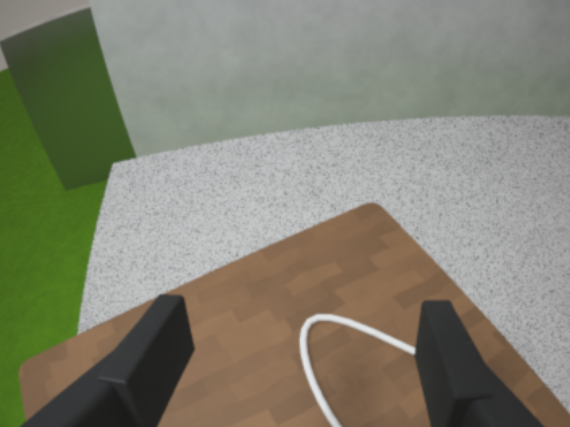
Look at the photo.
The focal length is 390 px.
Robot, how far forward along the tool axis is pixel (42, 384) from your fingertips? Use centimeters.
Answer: 10.7 cm.
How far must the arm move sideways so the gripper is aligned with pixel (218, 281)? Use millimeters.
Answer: Left by 106 mm.
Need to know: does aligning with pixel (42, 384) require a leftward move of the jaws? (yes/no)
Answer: Yes.
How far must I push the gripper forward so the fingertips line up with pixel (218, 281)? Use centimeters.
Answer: 22.5 cm.
